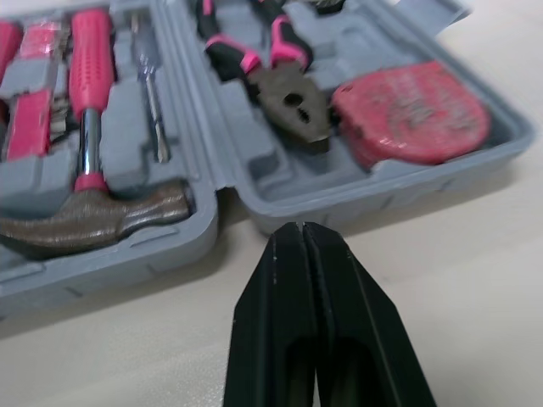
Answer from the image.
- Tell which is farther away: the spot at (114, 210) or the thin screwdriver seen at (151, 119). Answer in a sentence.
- Depth comparison of the spot at (114, 210) and the thin screwdriver seen at (151, 119): the farther is the thin screwdriver seen at (151, 119).
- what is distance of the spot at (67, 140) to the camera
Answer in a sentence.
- Judging by eye, the spot at (67, 140) is 5.9 inches from the camera.
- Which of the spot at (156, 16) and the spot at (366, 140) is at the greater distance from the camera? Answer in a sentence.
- Comparing the spot at (366, 140) and the spot at (156, 16), the more distant object is the spot at (156, 16).
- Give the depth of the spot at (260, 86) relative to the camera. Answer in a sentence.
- The estimated depth of the spot at (260, 86) from the camera is 6.2 inches.
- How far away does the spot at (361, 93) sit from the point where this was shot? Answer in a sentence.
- The range from the camera to the spot at (361, 93) is 5.9 inches.
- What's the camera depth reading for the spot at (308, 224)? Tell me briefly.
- The depth of the spot at (308, 224) is 3.7 inches.
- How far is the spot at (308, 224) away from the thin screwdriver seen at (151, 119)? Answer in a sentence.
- The thin screwdriver seen at (151, 119) lies at a distance from the spot at (308, 224) of about 3.9 inches.
